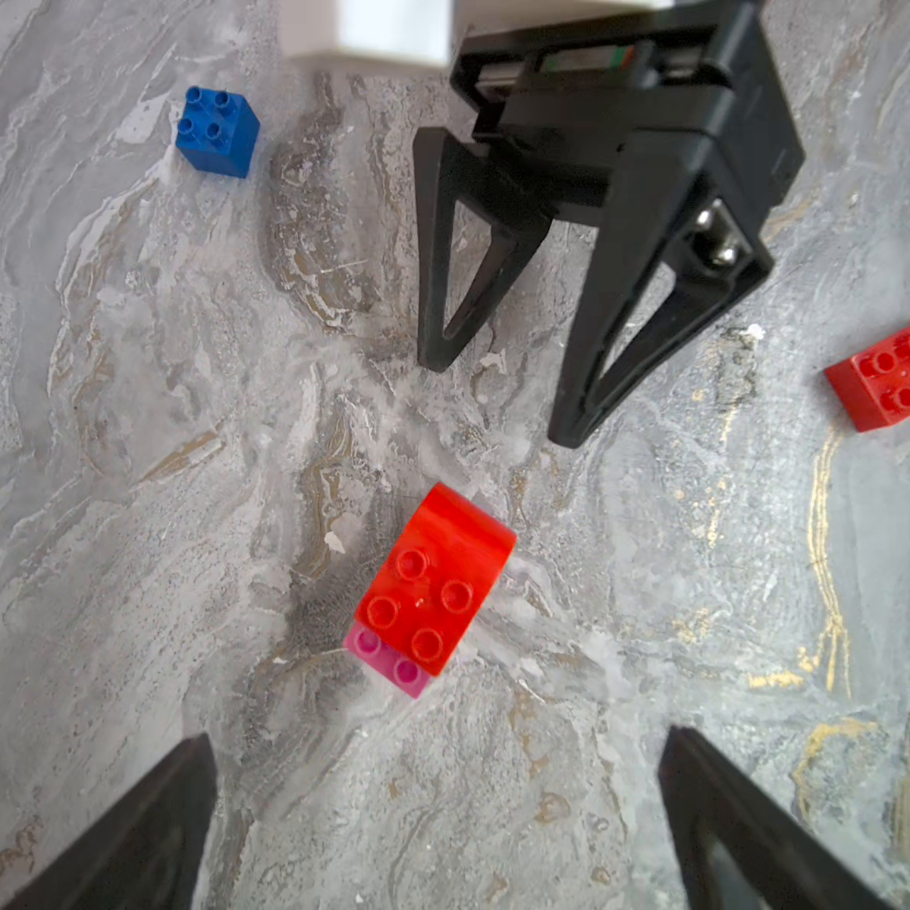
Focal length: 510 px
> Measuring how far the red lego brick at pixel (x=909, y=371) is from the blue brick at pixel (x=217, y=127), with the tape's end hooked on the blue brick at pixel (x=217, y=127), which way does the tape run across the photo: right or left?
right
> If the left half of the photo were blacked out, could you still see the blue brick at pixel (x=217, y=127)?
no
